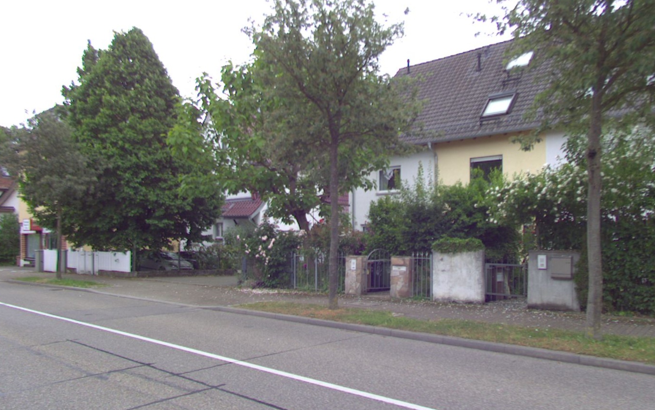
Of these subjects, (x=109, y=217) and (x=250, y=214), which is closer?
(x=109, y=217)

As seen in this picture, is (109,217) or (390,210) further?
(109,217)

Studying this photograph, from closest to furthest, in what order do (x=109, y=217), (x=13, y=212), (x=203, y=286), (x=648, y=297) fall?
(x=648, y=297) → (x=203, y=286) → (x=109, y=217) → (x=13, y=212)

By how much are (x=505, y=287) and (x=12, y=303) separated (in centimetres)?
1306

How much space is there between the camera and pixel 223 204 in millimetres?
25405

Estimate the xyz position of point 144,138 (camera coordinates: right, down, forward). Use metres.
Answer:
(-8.27, -2.89, 22.01)

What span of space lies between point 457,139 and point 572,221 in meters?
11.7

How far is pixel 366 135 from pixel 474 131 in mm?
11286

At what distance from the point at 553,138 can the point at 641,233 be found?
34.1 feet

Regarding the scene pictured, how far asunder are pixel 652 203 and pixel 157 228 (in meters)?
18.7

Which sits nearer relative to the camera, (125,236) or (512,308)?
(512,308)

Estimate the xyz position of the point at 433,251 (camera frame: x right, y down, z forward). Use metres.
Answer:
(2.68, 1.14, 12.00)

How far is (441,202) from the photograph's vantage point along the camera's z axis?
11972 mm

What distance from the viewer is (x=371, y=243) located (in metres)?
15.3

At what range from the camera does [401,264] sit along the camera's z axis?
1212cm

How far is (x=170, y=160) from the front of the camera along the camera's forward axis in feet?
74.6

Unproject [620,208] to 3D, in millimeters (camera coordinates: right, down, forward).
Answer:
(6091, 85, 9863)

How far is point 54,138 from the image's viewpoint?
19658 millimetres

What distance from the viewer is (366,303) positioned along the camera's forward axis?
36.3ft

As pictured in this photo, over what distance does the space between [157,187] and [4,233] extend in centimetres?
2837

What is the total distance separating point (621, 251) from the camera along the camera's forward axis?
8.99 m

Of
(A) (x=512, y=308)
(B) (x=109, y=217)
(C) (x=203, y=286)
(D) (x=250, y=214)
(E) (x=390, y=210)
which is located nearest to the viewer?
(A) (x=512, y=308)

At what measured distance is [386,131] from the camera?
30.7ft
